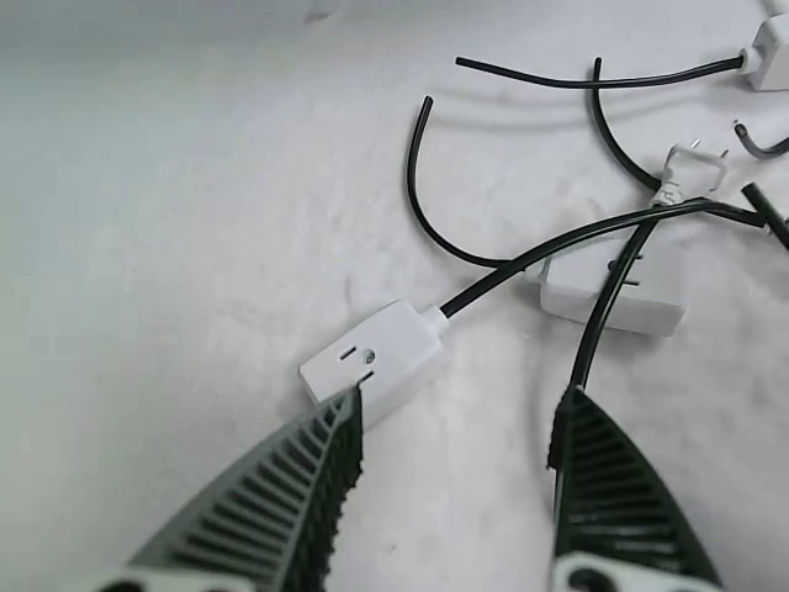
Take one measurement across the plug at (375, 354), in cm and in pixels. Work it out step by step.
Actual span ≈ 2.8 cm
Opposite edges: (356, 327), (407, 398)
Span in the image = sqrt((407 - 356)^2 + (398 - 327)^2) = 87 px
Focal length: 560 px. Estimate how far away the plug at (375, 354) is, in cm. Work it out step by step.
Distance = focal length * actual span / span in the image = 560 * 2.8 / 87 = 18.0 cm
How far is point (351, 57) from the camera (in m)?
0.263
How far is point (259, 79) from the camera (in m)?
0.264
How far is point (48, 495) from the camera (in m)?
0.192
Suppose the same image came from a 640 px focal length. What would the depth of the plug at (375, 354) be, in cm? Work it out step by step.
Distance = focal length * actual span / span in the image = 640 * 2.8 / 87 = 20.6 cm
